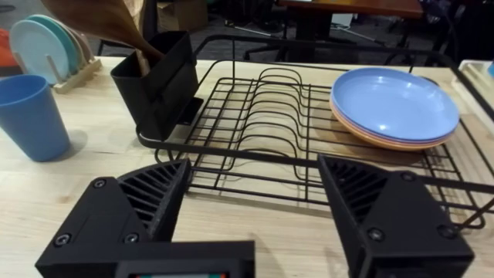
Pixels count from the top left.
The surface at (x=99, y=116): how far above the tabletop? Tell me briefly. The surface at (x=99, y=116) is 0 mm above the tabletop.
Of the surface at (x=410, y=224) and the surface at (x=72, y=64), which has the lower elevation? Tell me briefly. Of the surface at (x=410, y=224) and the surface at (x=72, y=64), the surface at (x=72, y=64) is lower.
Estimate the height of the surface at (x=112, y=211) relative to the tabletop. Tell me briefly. The surface at (x=112, y=211) is 203 mm above the tabletop.
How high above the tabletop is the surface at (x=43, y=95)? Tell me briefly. Measured up from the tabletop, the surface at (x=43, y=95) is at 97 mm.
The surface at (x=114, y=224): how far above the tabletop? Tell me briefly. The surface at (x=114, y=224) is 205 mm above the tabletop.
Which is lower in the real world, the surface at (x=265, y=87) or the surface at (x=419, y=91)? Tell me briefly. Of the surface at (x=265, y=87) and the surface at (x=419, y=91), the surface at (x=265, y=87) is lower.
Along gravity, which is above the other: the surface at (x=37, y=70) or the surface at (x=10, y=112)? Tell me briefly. The one that's higher is the surface at (x=10, y=112).
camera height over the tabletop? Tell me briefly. The camera is 288 mm above the tabletop.
